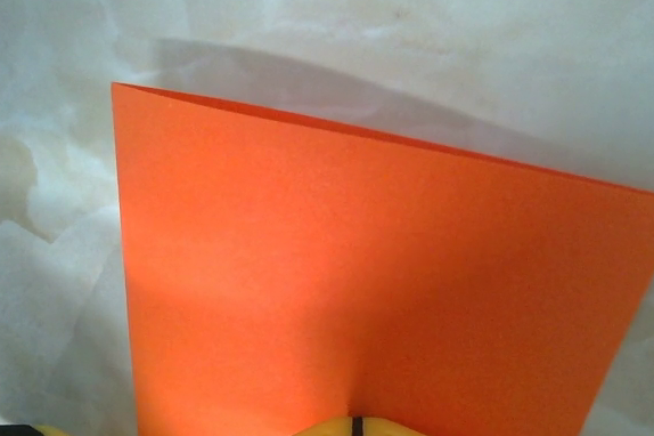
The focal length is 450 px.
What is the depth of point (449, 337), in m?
0.077
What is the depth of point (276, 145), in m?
0.076
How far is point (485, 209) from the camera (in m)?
0.068
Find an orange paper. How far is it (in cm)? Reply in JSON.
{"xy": [325, 271], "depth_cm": 8.1}
